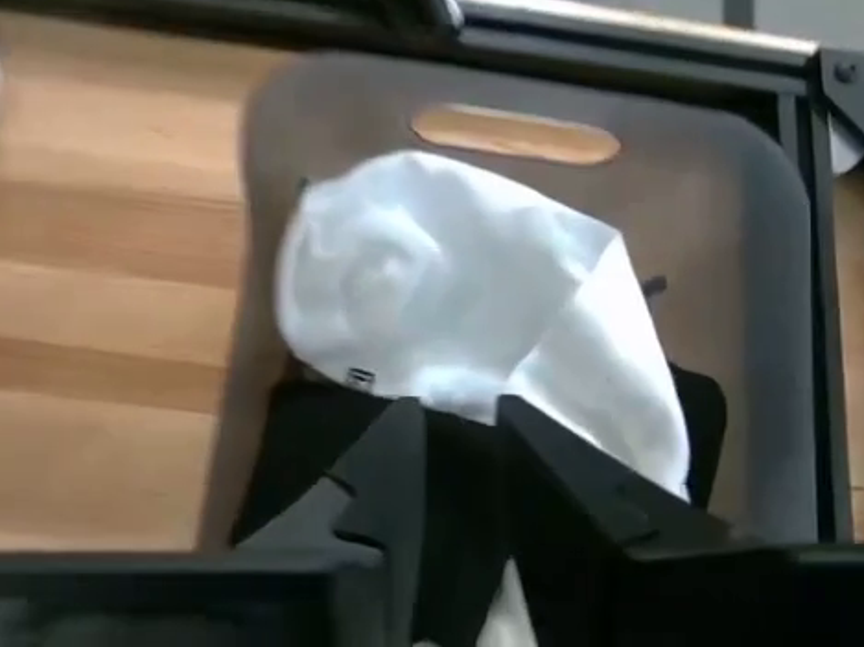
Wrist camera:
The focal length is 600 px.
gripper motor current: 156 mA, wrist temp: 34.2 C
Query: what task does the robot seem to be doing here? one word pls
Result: Picking
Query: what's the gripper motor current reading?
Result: The gripper motor current is 156 mA.
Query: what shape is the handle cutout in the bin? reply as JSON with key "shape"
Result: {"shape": "elongated rounded slot"}
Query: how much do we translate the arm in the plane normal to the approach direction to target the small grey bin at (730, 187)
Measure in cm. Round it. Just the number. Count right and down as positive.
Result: 11, -2
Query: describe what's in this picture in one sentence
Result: A dark gripper is over a translucent grey bin on a wood-grain surface, with white and black fabric-like items inside the bin.
